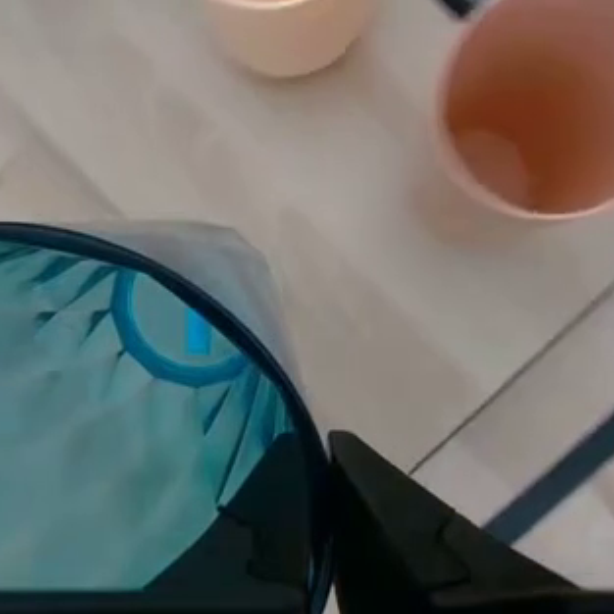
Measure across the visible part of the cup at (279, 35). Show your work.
Physical size: about 7.0 cm
Endpoints: (214, 35), (358, 35)
Size in pixels = 358 - 214 = 144 px
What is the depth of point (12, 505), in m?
0.137
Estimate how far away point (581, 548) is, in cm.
36.8
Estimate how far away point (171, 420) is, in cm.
15.6
